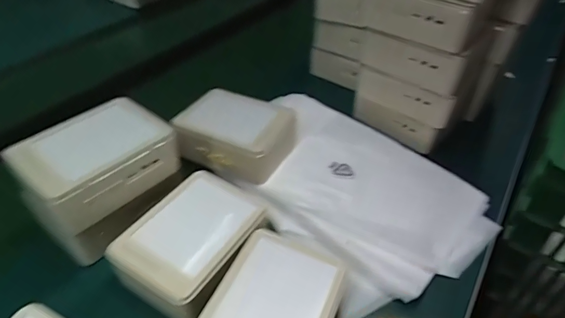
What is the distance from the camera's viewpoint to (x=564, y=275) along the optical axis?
540mm

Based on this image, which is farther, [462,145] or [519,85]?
[462,145]

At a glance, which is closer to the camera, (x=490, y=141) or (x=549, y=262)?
(x=549, y=262)

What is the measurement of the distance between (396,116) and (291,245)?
271 mm

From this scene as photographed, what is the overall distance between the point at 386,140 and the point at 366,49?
0.449 feet

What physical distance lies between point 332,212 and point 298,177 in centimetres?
6.6

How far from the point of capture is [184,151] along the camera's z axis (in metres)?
0.55

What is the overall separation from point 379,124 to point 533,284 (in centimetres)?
31.6

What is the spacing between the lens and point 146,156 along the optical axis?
422 mm

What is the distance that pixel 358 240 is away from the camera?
45.2 cm

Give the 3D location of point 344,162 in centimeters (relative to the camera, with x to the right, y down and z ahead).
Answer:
(8.4, 0.5, 54.5)

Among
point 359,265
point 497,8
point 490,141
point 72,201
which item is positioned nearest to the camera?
point 72,201

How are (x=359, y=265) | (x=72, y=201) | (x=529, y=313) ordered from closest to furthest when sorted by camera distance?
1. (x=72, y=201)
2. (x=359, y=265)
3. (x=529, y=313)

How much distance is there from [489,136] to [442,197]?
1.499ft

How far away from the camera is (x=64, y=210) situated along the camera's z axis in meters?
0.38

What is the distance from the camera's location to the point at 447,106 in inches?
20.37

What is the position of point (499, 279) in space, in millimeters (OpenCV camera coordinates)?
(334, 186, 618)

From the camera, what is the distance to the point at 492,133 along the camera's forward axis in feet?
2.84

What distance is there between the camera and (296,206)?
0.48 metres

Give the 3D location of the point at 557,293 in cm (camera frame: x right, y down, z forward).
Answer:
(38.6, 18.9, 56.3)

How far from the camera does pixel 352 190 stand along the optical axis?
1.667 feet

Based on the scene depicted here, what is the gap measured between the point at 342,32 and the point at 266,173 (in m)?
0.29

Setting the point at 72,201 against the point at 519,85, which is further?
the point at 519,85
